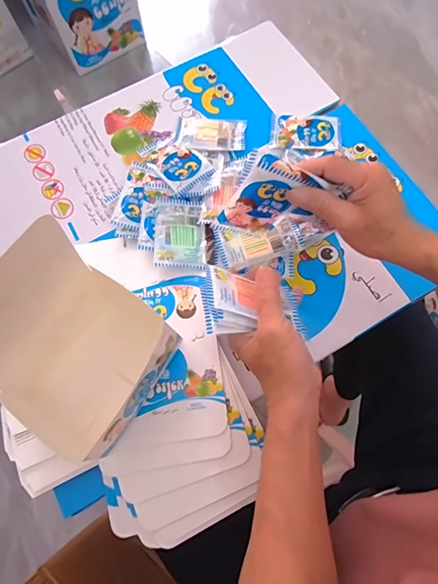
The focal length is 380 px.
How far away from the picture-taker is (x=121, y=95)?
572 mm

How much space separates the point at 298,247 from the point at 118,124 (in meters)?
0.333

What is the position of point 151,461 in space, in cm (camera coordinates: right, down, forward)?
(-7.1, 17.7, 40.2)

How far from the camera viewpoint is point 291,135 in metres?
0.536

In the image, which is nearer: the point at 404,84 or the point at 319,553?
the point at 319,553

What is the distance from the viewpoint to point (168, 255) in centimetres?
46.8

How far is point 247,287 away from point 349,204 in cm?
12.6

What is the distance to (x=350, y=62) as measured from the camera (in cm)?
131.4

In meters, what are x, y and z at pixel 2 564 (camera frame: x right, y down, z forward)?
(-0.508, 0.637, 0.913)

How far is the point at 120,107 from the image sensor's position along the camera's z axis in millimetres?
565

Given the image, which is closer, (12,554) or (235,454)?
(235,454)

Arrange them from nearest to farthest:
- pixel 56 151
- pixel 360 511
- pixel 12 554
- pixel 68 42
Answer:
pixel 360 511 → pixel 56 151 → pixel 12 554 → pixel 68 42

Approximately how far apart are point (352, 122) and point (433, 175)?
0.816 meters

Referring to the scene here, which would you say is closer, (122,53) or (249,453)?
(249,453)

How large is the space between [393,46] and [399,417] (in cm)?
140.0

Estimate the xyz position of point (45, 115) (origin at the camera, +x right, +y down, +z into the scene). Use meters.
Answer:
(-0.677, -0.691, 1.452)

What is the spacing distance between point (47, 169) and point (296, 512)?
0.525 metres

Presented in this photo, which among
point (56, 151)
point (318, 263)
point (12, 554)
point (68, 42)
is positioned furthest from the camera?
point (68, 42)

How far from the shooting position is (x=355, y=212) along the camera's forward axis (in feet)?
1.126

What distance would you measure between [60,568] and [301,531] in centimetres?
35.3

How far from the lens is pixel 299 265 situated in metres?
0.494

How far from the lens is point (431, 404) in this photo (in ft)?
1.740

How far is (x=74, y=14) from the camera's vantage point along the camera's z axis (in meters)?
1.160
